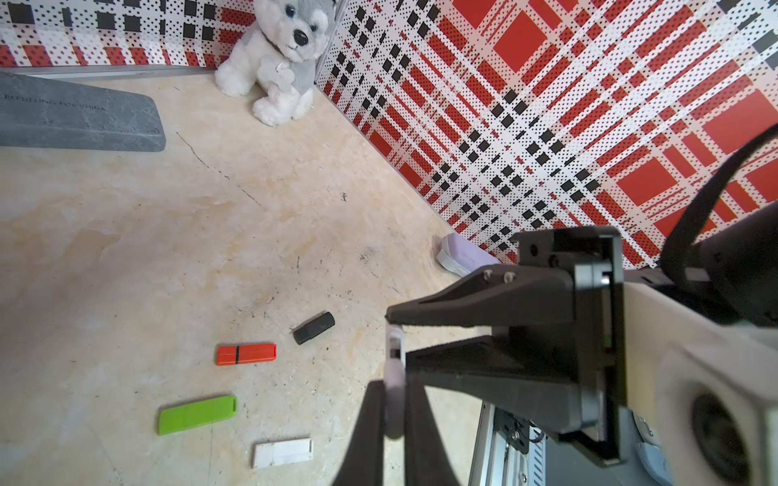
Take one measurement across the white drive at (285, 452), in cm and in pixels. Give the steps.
Actual size ≈ 5.5 cm
Edge pixels: (253, 456), (312, 449)
Size in the image = √((312 − 253)² + (456 − 449)²) = 59 px
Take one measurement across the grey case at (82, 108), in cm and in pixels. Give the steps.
Actual size ≈ 7.0 cm
Edge pixels: (81, 149), (84, 84)
Size in the image = √((84 − 81)² + (149 − 84)²) = 65 px
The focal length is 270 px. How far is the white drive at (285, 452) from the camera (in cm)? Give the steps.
Distance = focal length × actual size ÷ size in the image = 270 × 5.5 ÷ 59 = 25.2 cm
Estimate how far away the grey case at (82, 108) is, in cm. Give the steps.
Distance = focal length × actual size ÷ size in the image = 270 × 7.0 ÷ 65 = 29.1 cm
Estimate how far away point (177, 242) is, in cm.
31.5
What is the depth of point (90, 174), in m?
0.300
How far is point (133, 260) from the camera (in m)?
0.283
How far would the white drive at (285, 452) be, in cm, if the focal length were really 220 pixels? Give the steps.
Distance = focal length × actual size ÷ size in the image = 220 × 5.5 ÷ 59 = 20.5 cm
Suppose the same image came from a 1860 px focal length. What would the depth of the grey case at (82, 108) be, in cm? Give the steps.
Distance = focal length × actual size ÷ size in the image = 1860 × 7.0 ÷ 65 = 200.3 cm
